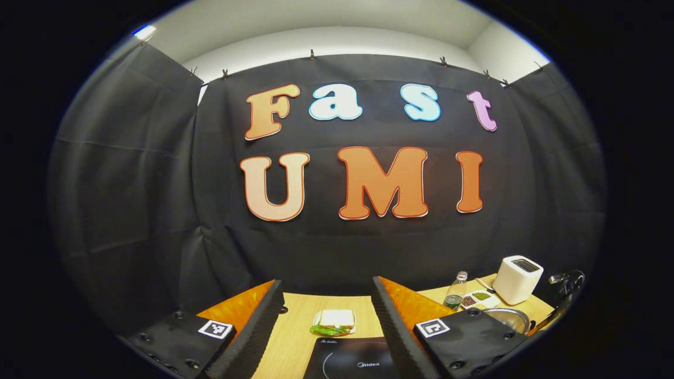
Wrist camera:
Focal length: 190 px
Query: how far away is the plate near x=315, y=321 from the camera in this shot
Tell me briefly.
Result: Close to 0.488 m.
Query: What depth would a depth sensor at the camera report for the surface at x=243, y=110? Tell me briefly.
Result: The surface at x=243, y=110 sits about 0.822 m away.
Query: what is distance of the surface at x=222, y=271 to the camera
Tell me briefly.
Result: The surface at x=222, y=271 sits about 0.728 m away.
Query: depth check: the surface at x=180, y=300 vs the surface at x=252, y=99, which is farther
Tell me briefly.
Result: The surface at x=252, y=99 lies farther out.
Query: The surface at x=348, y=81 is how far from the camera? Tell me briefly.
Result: It's about 0.779 m away.
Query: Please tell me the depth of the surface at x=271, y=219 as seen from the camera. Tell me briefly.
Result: The depth is 0.773 m.
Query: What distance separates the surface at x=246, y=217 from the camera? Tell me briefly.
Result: It's roughly 0.791 m from the lens.
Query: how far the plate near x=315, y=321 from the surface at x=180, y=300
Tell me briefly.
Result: Close to 0.597 m.
